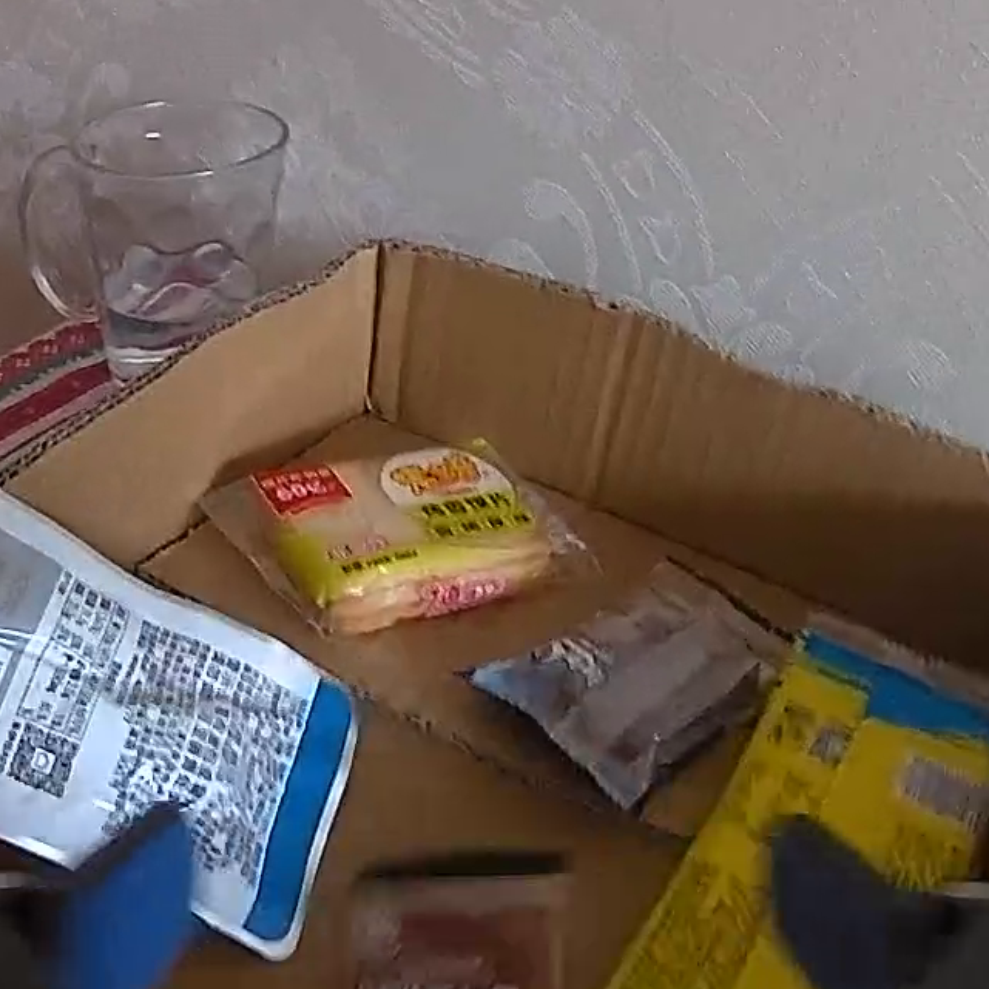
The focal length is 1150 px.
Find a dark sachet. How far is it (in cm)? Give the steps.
Position in the image: (633, 682)
Opposite edges: (592, 618), (697, 749)
Span in pixels = sqrt((697 - 592)**2 + (749 - 618)**2) = 168 px
Real span ~ 4.5 cm
Distance from the camera = focal length * real span / span in pixels = 1150 * 4.5 / 168 = 30.8 cm
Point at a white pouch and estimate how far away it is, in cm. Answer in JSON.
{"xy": [77, 696], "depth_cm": 24.1}
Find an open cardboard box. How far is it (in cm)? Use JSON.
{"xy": [832, 459], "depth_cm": 33.5}
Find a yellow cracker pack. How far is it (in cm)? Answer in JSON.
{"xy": [415, 528], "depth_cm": 32.0}
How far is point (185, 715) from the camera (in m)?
0.26
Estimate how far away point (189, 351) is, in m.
0.30
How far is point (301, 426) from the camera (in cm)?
37.6
